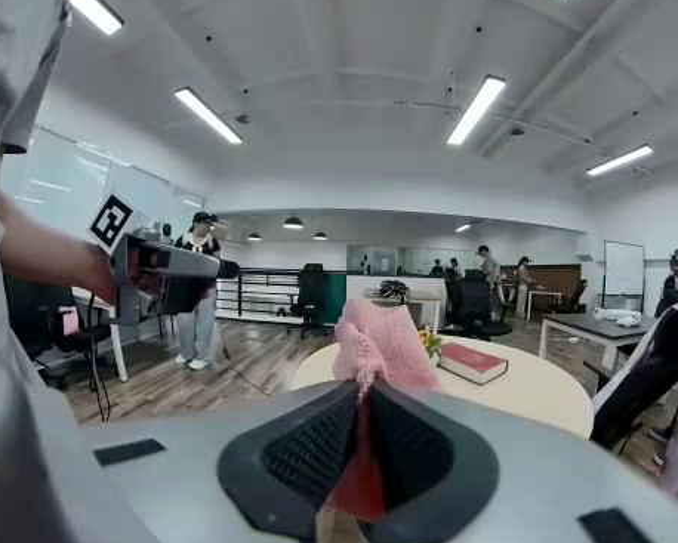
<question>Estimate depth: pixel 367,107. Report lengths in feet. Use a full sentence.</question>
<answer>Seen from the camera, pixel 367,107 lies at a depth of 10.4 ft.</answer>
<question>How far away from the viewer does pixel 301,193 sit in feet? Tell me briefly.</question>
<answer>Pixel 301,193 sits 13.2 ft from the camera.</answer>
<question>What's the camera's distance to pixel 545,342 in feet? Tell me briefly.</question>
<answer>The camera is separated from pixel 545,342 by 4.8 ft.</answer>
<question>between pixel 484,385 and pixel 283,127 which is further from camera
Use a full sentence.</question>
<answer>Of pixel 484,385 and pixel 283,127, the more distant from the viewpoint is pixel 283,127.</answer>
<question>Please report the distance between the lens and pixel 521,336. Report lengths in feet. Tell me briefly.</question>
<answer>The photo places pixel 521,336 at a depth of 10.2 ft.</answer>
